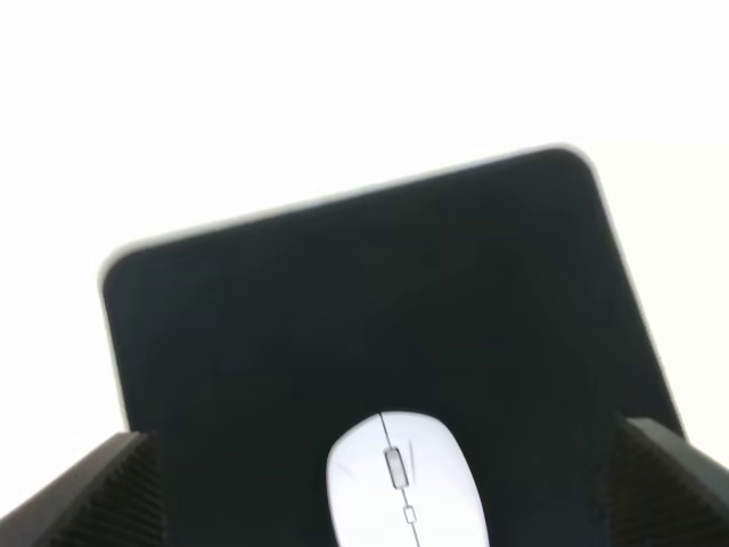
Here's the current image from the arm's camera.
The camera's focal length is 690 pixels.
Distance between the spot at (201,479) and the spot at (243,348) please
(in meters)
0.054 meters

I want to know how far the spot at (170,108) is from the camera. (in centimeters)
30.9 centimeters

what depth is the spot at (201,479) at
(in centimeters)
27.4 centimeters

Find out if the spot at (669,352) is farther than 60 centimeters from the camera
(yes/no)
no

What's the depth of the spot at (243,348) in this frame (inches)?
11.4 inches

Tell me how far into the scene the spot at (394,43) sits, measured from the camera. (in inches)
12.7 inches

